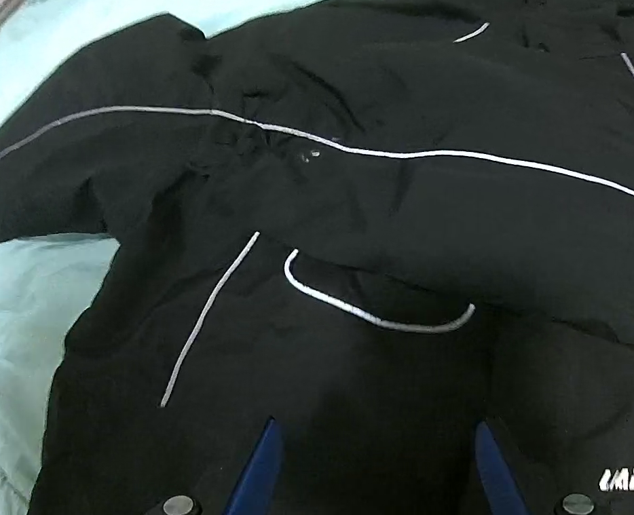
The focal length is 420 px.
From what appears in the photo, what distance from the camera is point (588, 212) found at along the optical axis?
0.200 m

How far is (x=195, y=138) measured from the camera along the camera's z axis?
10.80 inches

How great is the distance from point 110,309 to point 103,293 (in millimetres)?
13

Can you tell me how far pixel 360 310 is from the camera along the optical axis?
0.220 metres

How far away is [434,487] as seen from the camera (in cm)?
17.1

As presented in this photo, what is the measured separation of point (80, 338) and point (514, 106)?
1.052ft

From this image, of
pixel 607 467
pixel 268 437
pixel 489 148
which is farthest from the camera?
pixel 489 148

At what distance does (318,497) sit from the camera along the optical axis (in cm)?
18.0

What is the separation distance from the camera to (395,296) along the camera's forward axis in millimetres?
221

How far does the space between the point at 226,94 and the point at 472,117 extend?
0.177 metres

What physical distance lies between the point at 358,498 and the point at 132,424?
135mm

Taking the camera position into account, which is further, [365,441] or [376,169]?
[376,169]

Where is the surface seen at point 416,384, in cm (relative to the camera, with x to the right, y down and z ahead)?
(4.9, 6.3, 19.6)

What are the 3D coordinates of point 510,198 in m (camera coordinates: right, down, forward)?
(0.108, -0.036, 0.216)

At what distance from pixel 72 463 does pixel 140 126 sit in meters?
0.232

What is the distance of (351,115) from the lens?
280 millimetres

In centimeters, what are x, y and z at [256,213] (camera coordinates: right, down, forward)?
(-3.7, -2.8, 25.4)

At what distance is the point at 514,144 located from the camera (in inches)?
9.01

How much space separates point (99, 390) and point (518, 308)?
251mm

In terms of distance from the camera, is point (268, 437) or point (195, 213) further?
point (195, 213)

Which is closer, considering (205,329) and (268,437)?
(268,437)

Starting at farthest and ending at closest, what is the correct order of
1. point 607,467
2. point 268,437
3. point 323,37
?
point 323,37 → point 607,467 → point 268,437

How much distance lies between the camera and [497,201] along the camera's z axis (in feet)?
0.717
